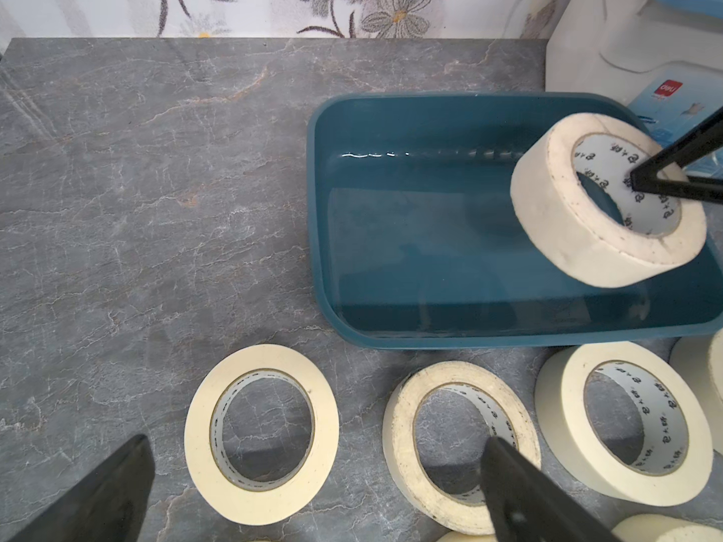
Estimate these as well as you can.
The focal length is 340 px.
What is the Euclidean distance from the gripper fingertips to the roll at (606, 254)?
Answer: Approximately 22.7 cm.
